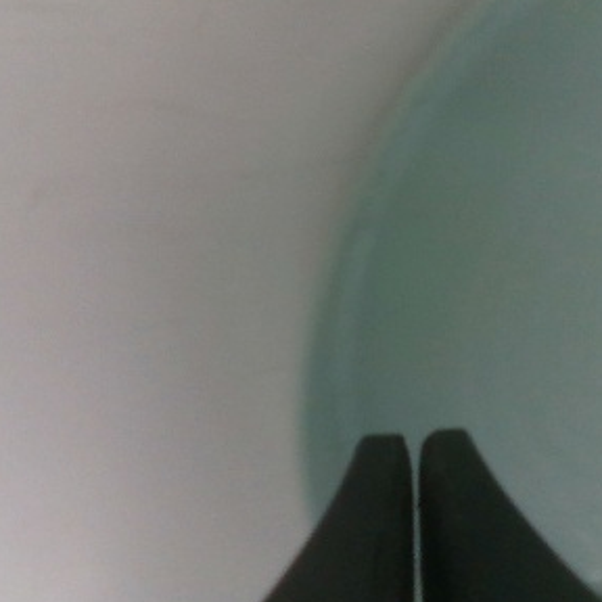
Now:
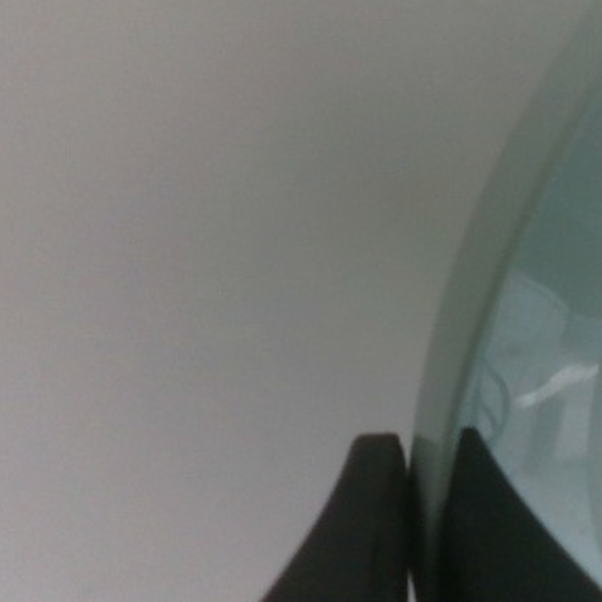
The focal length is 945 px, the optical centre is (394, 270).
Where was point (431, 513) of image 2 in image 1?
on the gripper
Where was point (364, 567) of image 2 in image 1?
on the gripper
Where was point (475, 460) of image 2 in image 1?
on the gripper
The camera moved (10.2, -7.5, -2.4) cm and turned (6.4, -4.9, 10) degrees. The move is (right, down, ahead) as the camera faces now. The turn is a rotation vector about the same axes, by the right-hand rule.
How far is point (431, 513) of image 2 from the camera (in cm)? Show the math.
Match in image 1: it moves with the camera, so can't triangulate
Estimated depth ≈ 10.8 cm
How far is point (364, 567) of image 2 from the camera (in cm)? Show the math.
Match in image 1: it moves with the camera, so can't triangulate
Estimated depth ≈ 8.8 cm
